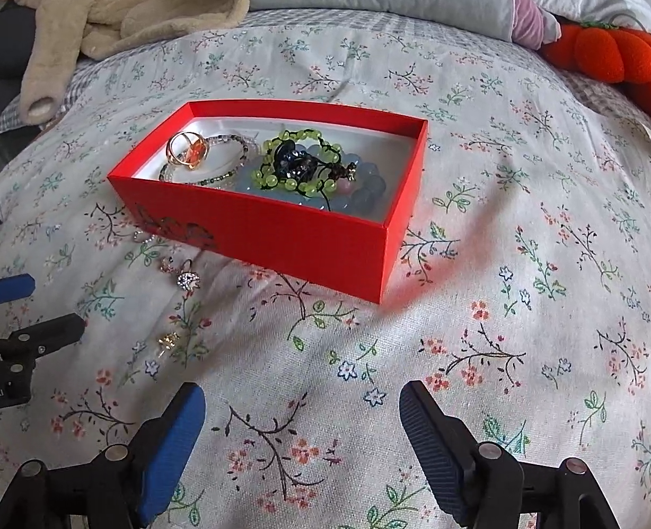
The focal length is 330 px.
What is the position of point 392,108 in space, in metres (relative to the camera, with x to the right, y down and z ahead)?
(0.069, -0.159, 0.301)

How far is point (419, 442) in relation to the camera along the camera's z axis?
87 millimetres

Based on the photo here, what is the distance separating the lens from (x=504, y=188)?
0.214 meters

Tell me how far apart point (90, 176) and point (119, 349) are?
213 mm

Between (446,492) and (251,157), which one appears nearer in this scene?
(446,492)

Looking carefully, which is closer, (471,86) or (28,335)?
(28,335)

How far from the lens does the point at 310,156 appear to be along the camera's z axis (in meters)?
0.167

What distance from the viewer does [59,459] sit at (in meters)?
0.110

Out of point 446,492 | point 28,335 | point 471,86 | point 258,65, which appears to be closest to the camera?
point 446,492

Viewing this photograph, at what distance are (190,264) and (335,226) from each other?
0.109 metres

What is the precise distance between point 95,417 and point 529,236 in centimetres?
28.5

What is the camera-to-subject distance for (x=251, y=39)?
0.390 meters

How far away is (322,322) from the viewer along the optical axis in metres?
0.155

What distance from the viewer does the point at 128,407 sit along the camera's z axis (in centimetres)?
13.7

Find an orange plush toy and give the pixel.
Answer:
(620, 52)

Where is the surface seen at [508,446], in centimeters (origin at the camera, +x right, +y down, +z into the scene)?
(8.8, 8.1, 11.8)

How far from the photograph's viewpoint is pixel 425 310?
0.157m

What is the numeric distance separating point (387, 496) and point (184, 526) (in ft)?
0.289
